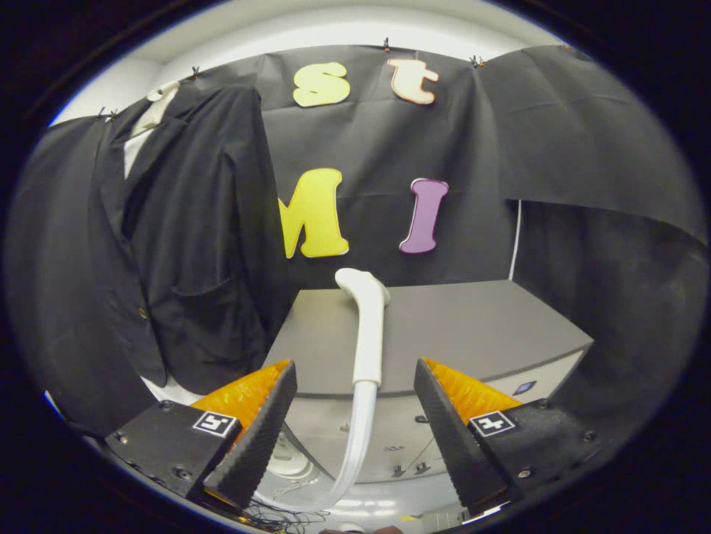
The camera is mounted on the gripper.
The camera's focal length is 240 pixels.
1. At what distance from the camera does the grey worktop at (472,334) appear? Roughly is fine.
Estimated at 33 cm.
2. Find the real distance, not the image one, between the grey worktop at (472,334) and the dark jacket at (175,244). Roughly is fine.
Roughly 46 cm.
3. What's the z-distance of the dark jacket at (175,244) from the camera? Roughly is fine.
About 28 cm from the camera.
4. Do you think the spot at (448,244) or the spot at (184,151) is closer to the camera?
That's the spot at (184,151).
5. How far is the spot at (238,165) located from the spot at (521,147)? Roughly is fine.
I'd say 82 cm.
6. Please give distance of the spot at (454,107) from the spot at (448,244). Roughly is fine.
Approximately 62 cm.
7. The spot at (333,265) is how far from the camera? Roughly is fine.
82 cm from the camera.
